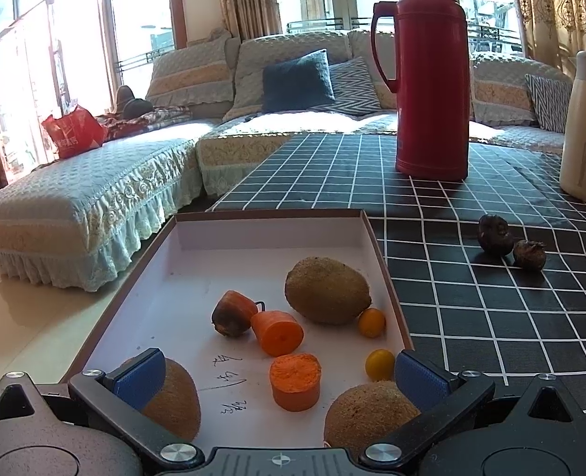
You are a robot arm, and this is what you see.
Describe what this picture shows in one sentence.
A gripper reaches over a shallow white tray holding brown, egg-shaped items and orange pieces, on a dark table with a grid pattern in a sunny living room.
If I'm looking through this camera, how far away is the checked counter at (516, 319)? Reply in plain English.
Close to 26 cm.
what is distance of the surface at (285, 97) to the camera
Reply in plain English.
That's 181 cm.
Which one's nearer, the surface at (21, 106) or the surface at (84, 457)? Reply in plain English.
The nearer one is the surface at (84, 457).
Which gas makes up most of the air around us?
Nitrogen
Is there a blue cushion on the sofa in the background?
Yes, a blue cushion is on the sofa.
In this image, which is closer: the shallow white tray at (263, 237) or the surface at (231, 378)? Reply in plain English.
The surface at (231, 378) sits closer.
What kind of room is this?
A living room
